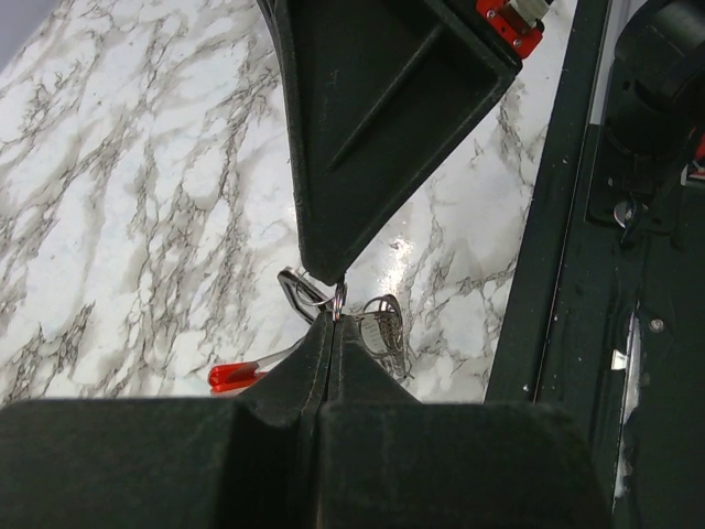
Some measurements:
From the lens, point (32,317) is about 42.7cm away.
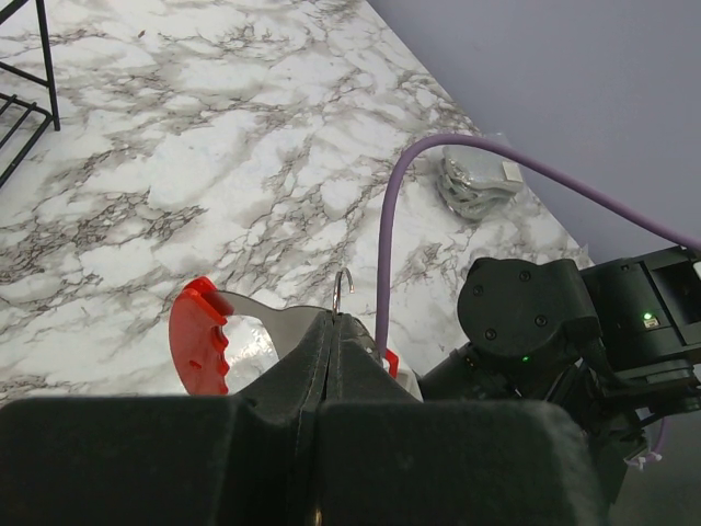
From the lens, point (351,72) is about 68.5cm away.
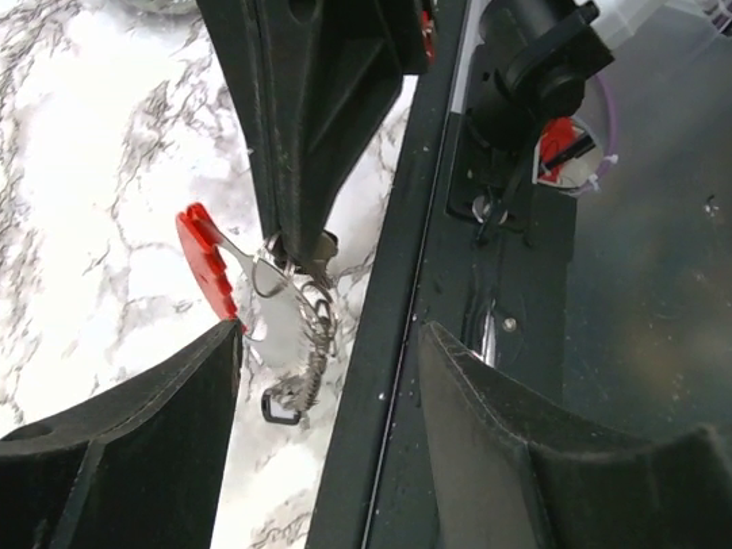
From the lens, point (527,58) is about 35.9cm away.
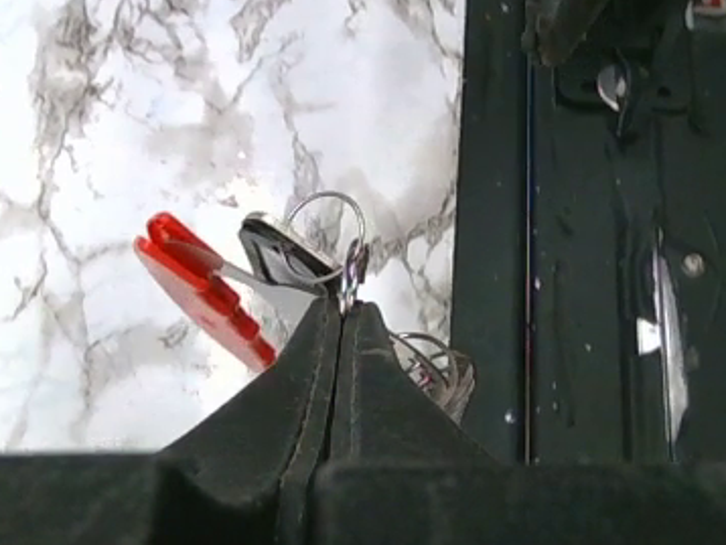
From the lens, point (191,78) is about 40.4cm away.
